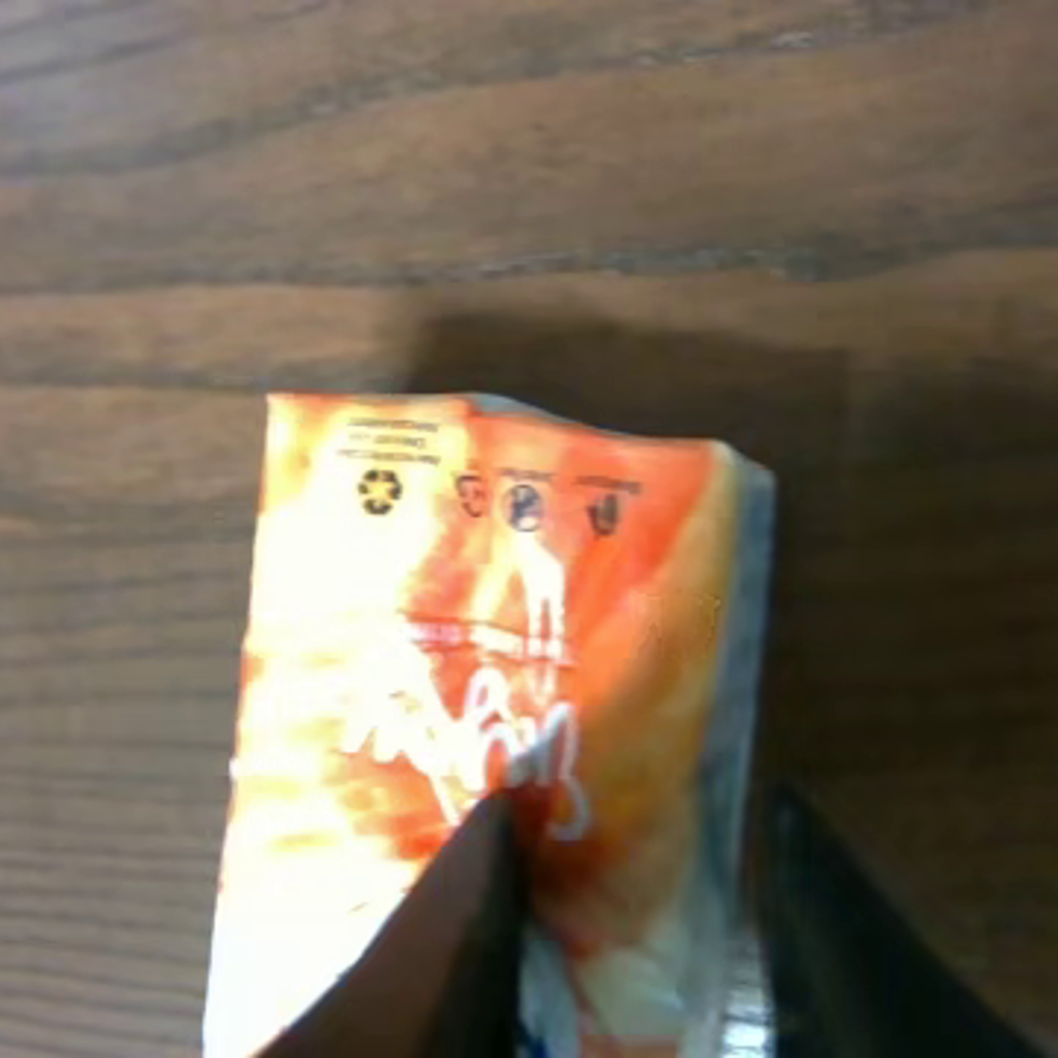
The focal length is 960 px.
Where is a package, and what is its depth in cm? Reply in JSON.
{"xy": [506, 577], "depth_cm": 9.1}
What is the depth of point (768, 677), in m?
0.105
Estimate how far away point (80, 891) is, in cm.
13.7
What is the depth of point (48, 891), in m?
0.139
